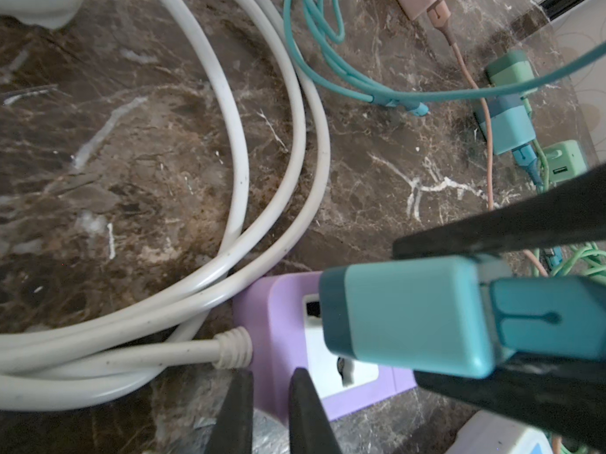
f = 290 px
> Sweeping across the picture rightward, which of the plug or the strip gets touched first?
the strip
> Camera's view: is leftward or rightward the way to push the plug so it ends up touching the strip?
leftward
